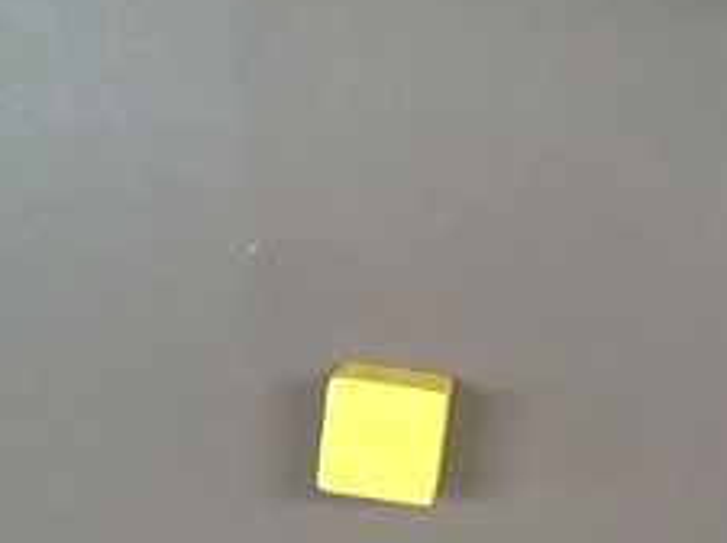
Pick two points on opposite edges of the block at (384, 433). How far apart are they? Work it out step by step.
Physical span ≈ 5.0 cm
Edges: (325, 426), (444, 441)
Apparent span = √((444 - 325)² + (441 - 426)²) = 120 px
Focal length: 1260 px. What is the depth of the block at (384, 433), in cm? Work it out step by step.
Distance = focal length · physical span / apparent span = 1260 · 5.0 / 120 = 52.5 cm
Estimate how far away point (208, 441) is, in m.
0.572
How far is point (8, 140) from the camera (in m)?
0.544
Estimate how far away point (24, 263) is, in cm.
55.5
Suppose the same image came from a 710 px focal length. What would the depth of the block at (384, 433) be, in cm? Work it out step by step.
Distance = focal length · physical span / apparent span = 710 · 5.0 / 120 = 29.6 cm
